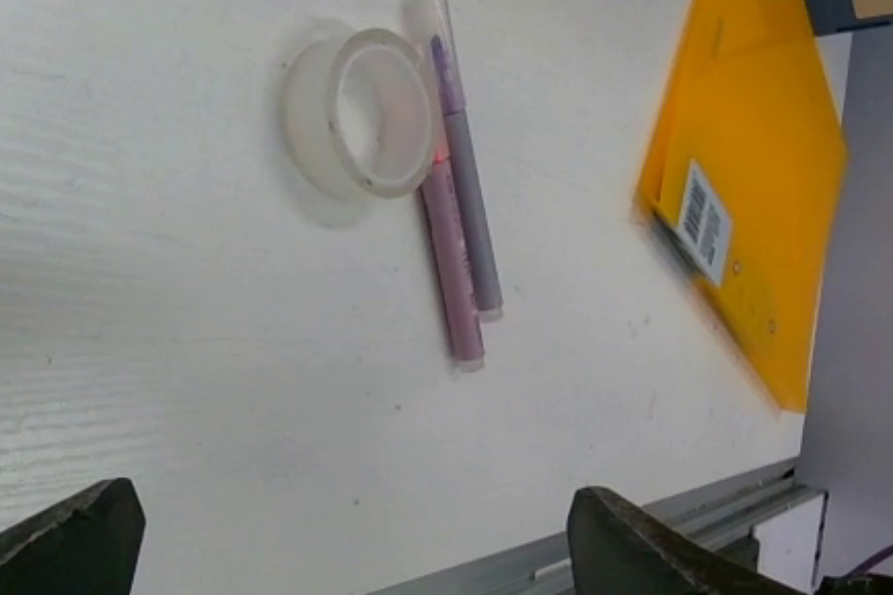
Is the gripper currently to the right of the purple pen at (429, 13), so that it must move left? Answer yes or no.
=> no
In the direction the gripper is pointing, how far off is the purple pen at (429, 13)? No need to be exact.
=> Around 20 cm to go.
